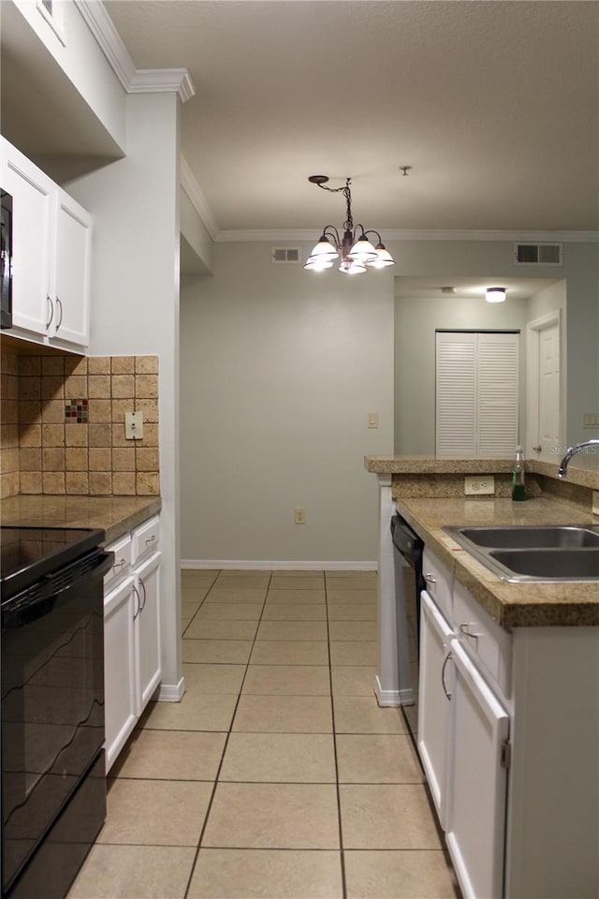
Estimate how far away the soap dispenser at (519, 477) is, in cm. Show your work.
Endpoints: (519, 446), (518, 501)
Real span ≈ 21.8 cm
Apparent span = √((519 − 518)² + (501 − 446)²) = 55 px
Focal length ≈ 620 px
Distance = focal length × real span ÷ apparent span = 620 × 21.8 ÷ 55 = 245.7 cm
